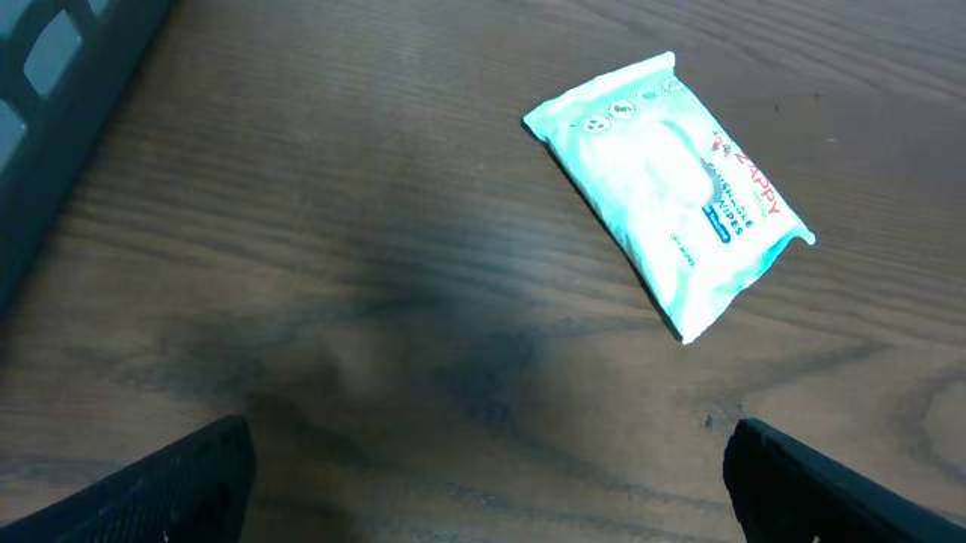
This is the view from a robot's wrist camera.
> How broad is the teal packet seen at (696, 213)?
Just about 6.4cm.
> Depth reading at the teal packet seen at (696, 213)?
Close to 20.4cm.
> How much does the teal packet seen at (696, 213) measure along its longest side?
It measures roughly 12.1cm.
